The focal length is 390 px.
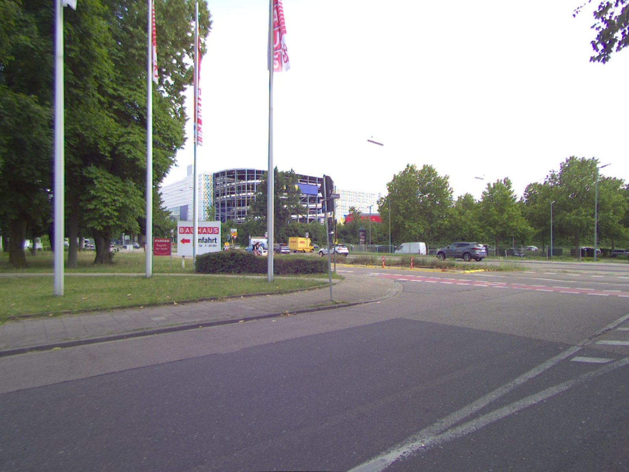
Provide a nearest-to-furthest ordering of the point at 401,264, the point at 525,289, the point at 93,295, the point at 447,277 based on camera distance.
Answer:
the point at 93,295 → the point at 525,289 → the point at 447,277 → the point at 401,264

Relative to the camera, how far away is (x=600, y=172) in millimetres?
73631

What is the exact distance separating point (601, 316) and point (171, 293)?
931 cm

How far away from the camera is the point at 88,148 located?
17851mm

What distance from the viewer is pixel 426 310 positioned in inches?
335

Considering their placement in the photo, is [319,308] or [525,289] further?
[525,289]

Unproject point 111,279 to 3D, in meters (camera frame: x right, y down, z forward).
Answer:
(-6.65, 1.35, 12.37)

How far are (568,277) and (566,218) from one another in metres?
60.7

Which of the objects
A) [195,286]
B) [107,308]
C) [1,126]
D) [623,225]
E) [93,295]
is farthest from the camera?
[623,225]

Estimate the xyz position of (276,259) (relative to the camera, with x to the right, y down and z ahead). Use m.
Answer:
(-1.61, 0.98, 16.41)

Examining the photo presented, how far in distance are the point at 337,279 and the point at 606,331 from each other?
8.60m

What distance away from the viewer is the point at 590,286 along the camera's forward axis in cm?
1311

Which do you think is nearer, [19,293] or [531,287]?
[19,293]

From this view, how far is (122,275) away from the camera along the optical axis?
1325 centimetres

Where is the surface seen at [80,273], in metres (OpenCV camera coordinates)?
(-8.38, 1.28, 13.53)

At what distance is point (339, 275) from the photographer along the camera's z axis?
15.8 metres

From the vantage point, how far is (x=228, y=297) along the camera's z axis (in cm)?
994

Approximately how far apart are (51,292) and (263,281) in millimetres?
5658

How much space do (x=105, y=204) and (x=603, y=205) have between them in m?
79.1

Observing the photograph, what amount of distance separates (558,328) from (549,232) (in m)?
75.2

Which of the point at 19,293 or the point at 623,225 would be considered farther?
the point at 623,225

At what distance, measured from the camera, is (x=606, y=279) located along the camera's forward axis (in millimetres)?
15507

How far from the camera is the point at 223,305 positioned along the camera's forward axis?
900 cm
